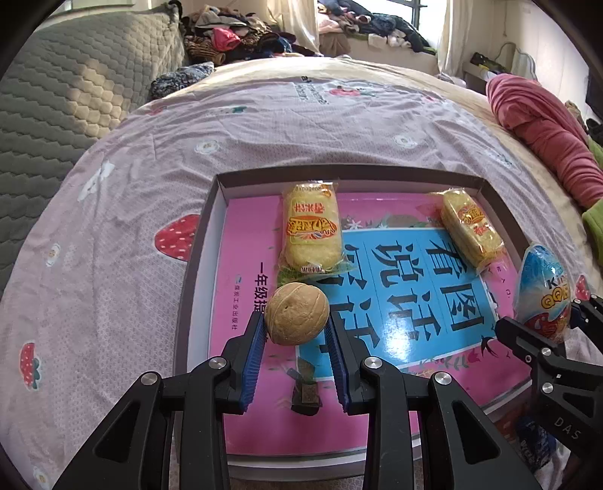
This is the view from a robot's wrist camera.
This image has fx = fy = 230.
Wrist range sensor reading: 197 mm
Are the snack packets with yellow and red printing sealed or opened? Sealed
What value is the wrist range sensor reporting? 197 mm
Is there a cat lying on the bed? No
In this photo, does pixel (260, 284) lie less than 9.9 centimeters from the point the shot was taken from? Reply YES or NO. NO
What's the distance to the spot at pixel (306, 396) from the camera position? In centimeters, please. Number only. 12.4
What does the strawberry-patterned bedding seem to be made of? Fabric
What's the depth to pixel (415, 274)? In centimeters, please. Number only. 16.8
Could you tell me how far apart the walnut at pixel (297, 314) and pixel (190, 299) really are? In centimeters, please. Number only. 7.8
